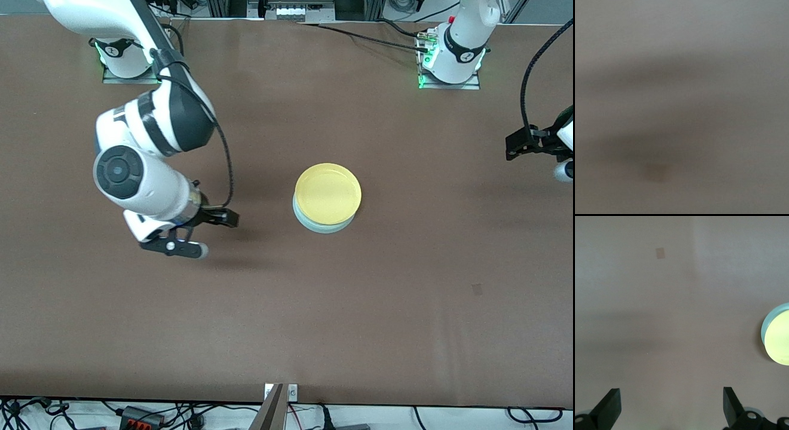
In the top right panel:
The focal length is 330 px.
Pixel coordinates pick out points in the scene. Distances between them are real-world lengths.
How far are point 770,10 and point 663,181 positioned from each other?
0.222 metres

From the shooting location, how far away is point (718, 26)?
355 millimetres

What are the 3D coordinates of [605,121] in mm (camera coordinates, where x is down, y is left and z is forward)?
(17, 90, 375)

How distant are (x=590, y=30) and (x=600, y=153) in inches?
5.67

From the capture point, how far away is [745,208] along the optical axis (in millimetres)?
401

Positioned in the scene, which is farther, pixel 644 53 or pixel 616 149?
pixel 616 149

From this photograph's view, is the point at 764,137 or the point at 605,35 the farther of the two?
the point at 764,137

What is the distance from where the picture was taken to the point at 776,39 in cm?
35.9

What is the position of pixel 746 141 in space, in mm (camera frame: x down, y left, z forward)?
(40, -72, 383)

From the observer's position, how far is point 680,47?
0.359m

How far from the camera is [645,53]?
35.9 centimetres

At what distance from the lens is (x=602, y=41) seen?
355 mm

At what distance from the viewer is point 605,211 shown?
1.314 feet

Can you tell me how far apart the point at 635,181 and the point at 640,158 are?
0.031m

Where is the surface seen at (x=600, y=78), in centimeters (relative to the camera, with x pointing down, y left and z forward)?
(-3.3, 9.3, 36.4)

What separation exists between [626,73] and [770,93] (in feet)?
0.523

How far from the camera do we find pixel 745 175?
0.392m

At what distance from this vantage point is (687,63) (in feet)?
1.190

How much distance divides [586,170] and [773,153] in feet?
0.725

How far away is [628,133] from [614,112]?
2.9 centimetres

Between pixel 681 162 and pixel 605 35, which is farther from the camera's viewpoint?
pixel 681 162
